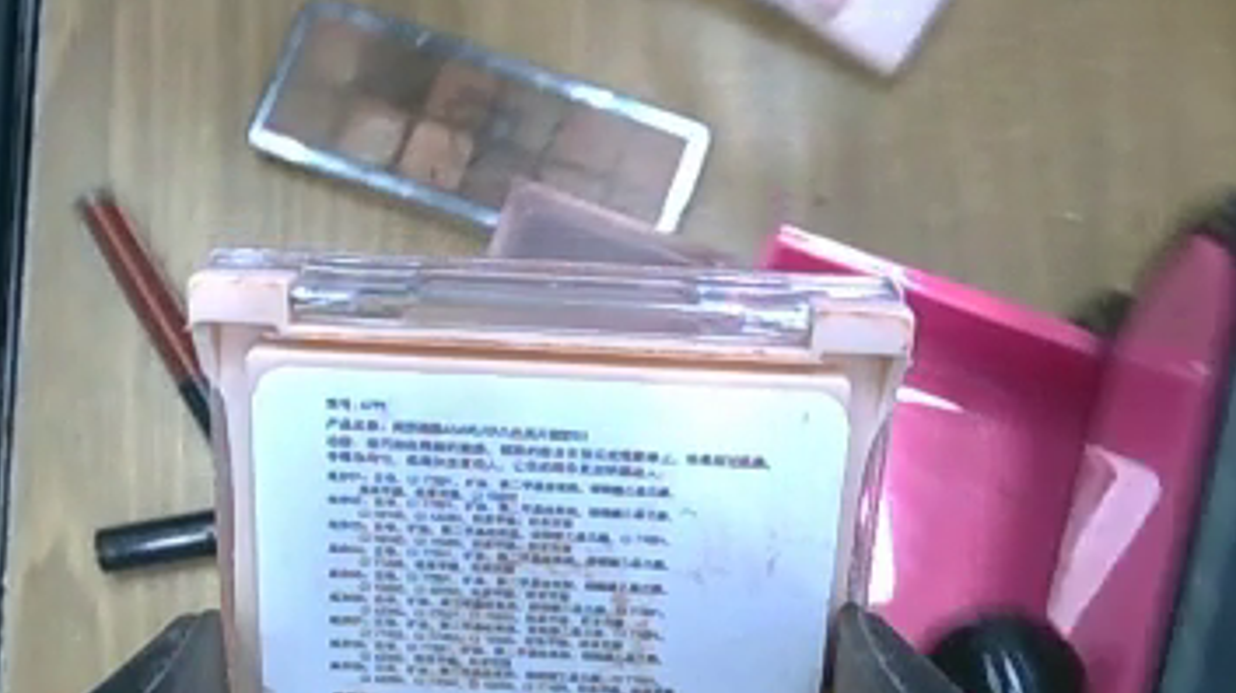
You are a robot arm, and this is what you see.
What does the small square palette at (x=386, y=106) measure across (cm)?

5.2 cm

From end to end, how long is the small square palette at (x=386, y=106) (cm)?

13.1 cm

